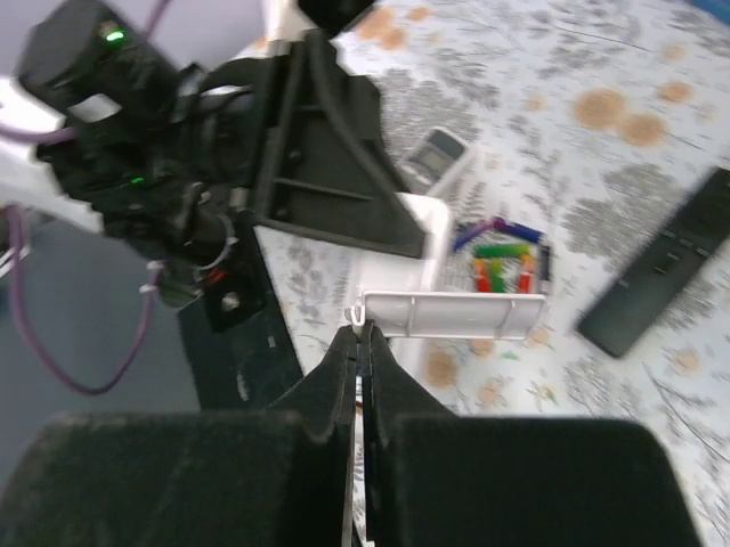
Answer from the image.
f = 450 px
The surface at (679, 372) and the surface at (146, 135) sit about 366 mm from each other.
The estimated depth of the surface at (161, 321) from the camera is 516 mm.
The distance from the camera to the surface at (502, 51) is 429 mm.
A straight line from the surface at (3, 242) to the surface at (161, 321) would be 383 mm long.
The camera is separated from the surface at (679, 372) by 294 mm.
